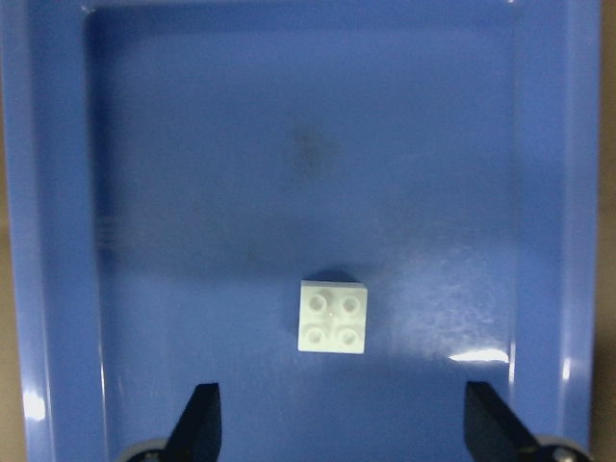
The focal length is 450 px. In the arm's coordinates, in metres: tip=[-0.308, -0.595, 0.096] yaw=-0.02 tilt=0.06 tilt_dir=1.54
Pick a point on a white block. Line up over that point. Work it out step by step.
White block: pixel (332, 307)
Spot straight below the gripper: (334, 334)
Offset right in the image: about -0.001 m
Offset up in the image: about 0.014 m
Image right, in the arm's axes = (cos(yaw), sin(yaw)) = (cos(-0.02), sin(-0.02)) = (1.000, -0.020)
Image up, in the arm's axes = (-sin(yaw), cos(yaw)) = (0.020, 1.000)
Move = offset right * image right + offset up * image up = -0.001 * (1.000, -0.020) + 0.014 * (0.020, 1.000) = (-0.001, 0.014) m
Target = tip + move = (-0.308, -0.595) + (-0.001, 0.014) = (-0.309, -0.581) m
Length of the move = sqrt((-0.001)^2 + 0.014^2) = 0.014 m
Already lined up (within 0.02 m)? 0.014 < 0.02, so yes
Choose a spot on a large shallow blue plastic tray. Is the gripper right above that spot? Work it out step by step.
Large shallow blue plastic tray: pixel (213, 154)
Spot straight below the gripper: (334, 334)
Offset right in the image: about -0.067 m
Offset up in the image: about 0.098 m
Image right, in the arm's axes = (cos(yaw), sin(yaw)) = (cos(-0.02), sin(-0.02)) = (1.000, -0.020)
Image up, in the arm's axes = (-sin(yaw), cos(yaw)) = (0.020, 1.000)
Move = offset right * image right + offset up * image up = -0.067 * (1.000, -0.020) + 0.098 * (0.020, 1.000) = (-0.065, 0.099) m
Target = tip + move = (-0.308, -0.595) + (-0.065, 0.099) = (-0.373, -0.496) m
Length of the move = sqrt((-0.065)^2 + 0.099^2) = 0.118 m
Lined up (within 0.02 m)? 0.118 >= 0.02, so no
